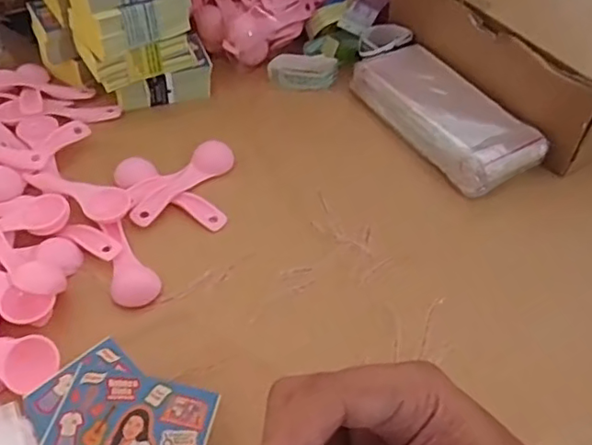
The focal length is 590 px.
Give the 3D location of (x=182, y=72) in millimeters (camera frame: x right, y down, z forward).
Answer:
(-115, -153, 601)

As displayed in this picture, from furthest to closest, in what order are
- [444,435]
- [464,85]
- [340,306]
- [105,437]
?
[464,85], [340,306], [105,437], [444,435]

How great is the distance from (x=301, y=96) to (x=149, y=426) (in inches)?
14.83

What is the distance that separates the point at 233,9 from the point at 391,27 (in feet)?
0.562

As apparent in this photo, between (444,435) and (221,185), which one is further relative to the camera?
(221,185)

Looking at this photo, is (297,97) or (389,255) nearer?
(389,255)

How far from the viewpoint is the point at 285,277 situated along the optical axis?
452mm

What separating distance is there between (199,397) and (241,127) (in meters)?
0.295

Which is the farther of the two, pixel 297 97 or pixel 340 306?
pixel 297 97

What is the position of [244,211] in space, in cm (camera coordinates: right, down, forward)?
(-4.4, -1.0, 49.9)

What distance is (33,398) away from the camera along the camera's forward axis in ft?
1.177

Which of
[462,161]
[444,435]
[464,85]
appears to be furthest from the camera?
[464,85]

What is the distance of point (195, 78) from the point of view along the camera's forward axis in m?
0.608

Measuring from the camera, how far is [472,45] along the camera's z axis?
1.816 ft

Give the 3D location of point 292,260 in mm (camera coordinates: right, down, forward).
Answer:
(-3, 30, 462)

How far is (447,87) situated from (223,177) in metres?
0.235

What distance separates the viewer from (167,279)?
450 millimetres

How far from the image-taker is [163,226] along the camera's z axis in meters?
0.482

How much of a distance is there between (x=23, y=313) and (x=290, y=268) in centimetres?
19.2

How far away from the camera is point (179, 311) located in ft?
1.398

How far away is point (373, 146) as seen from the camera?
57.0cm

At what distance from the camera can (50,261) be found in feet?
1.452

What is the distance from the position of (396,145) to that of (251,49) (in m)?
0.188
